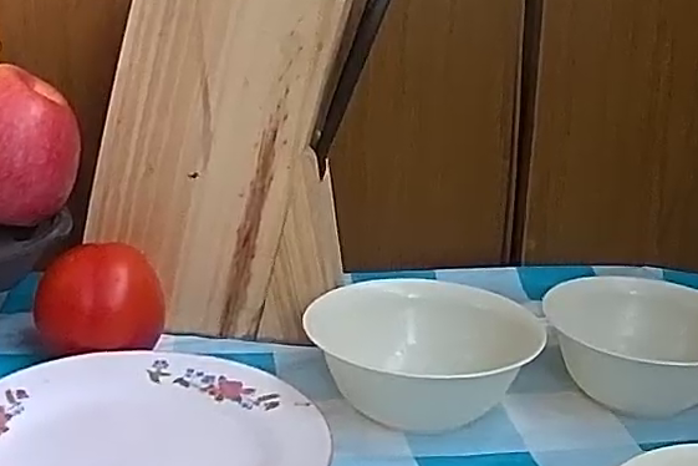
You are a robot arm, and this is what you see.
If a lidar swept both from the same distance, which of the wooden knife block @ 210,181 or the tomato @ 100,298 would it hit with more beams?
The wooden knife block

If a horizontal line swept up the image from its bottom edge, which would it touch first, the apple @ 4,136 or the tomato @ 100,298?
The tomato

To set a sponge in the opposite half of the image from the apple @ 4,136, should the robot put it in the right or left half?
Right

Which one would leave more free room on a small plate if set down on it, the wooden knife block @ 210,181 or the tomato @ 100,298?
The tomato

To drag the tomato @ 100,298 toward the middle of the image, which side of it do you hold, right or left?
Right

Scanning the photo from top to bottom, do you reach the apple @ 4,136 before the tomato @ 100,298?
Yes

